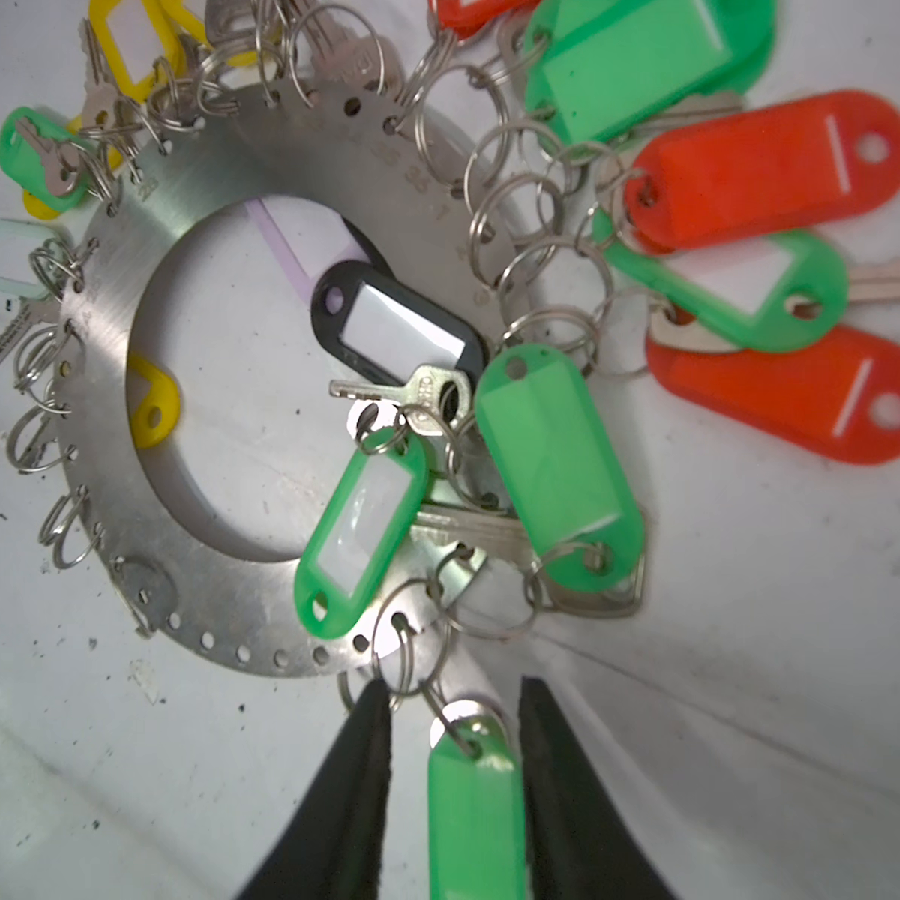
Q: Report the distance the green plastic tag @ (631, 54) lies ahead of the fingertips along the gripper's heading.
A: 59 millimetres
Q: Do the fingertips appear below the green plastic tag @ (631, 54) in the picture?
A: yes
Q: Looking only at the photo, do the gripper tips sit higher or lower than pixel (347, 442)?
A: lower
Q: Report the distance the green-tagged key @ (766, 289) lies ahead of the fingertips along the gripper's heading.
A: 32 millimetres
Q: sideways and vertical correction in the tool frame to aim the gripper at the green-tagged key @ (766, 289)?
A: 60 millimetres right, 67 millimetres up
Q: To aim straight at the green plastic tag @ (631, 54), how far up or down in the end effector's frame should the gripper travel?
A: 104 millimetres up
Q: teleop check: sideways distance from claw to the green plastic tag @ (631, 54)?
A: 38 millimetres right
